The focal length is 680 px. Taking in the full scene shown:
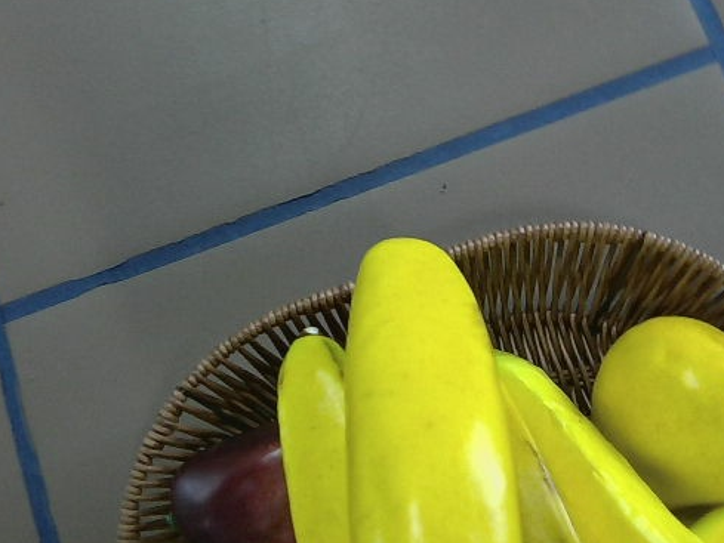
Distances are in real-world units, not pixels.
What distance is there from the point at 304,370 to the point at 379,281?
81mm

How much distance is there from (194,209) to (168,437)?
120 millimetres

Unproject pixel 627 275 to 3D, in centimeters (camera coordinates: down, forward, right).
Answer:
(0.2, 30.5, 11.8)

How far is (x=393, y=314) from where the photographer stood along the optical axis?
0.174 metres

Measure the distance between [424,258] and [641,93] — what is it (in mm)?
219

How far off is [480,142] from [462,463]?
0.776 ft

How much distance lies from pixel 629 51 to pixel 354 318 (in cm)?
25.2

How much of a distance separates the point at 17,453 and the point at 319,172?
208 millimetres

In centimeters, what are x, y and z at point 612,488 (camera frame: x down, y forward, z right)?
(6.0, 18.6, 6.8)

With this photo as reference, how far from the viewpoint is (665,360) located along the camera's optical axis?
0.858ft

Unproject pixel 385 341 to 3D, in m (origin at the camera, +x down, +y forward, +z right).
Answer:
(0.017, 0.168, 0.006)

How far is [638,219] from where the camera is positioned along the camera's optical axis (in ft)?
1.110

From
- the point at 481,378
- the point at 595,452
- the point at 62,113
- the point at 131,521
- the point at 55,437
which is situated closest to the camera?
the point at 481,378

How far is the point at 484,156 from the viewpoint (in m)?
0.349

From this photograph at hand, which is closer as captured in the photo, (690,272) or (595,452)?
(595,452)

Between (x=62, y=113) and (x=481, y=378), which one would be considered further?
(x=62, y=113)

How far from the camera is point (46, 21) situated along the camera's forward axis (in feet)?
1.242

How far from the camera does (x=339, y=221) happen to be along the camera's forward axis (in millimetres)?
349

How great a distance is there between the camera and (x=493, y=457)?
14.6cm

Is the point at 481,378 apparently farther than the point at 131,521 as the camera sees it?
No

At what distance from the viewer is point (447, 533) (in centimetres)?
13.6

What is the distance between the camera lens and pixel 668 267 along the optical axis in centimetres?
29.8

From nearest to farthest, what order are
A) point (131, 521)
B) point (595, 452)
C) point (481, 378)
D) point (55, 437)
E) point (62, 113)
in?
point (481, 378) < point (595, 452) < point (131, 521) < point (55, 437) < point (62, 113)
